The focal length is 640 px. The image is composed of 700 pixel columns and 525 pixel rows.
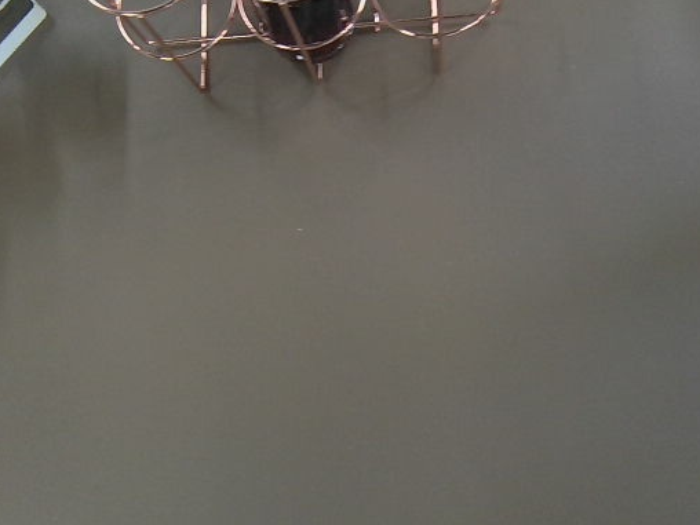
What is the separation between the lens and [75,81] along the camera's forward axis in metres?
0.486

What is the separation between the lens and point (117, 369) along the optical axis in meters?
0.460

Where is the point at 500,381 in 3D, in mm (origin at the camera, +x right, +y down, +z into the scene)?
(99, 78, 426)

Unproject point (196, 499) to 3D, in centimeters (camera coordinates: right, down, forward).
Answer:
(-10.5, 16.3, 44.4)

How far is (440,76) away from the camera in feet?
1.481

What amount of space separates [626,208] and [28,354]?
0.435 metres

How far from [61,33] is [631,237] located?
1.465ft

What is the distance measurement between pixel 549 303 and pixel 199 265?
24.4 cm

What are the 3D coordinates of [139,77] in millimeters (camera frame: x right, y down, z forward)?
(-159, -140, 480)

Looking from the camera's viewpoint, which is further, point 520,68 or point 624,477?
point 520,68

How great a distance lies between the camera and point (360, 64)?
0.460 m

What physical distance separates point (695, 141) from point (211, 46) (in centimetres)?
34.4

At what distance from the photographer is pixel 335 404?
0.438m

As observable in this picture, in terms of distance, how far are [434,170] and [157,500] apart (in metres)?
0.299

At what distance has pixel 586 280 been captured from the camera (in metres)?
0.427

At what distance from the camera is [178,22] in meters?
0.481

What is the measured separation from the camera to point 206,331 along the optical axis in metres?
0.455

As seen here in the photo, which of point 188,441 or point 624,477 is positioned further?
point 188,441

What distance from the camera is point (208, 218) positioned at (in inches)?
18.21

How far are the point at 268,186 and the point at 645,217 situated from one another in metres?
0.258
